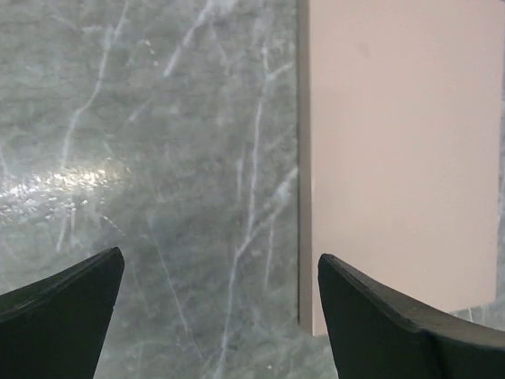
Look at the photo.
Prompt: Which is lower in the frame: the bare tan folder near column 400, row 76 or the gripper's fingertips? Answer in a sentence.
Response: In the frame, the gripper's fingertips appear lower than the bare tan folder near column 400, row 76.

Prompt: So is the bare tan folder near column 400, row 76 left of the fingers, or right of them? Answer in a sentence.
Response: From the hand's current position, the bare tan folder near column 400, row 76 is to the right.

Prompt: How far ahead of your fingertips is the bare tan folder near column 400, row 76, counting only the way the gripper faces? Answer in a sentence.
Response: The gripper's remaining advance to be level with the bare tan folder near column 400, row 76 is 0.228 m.

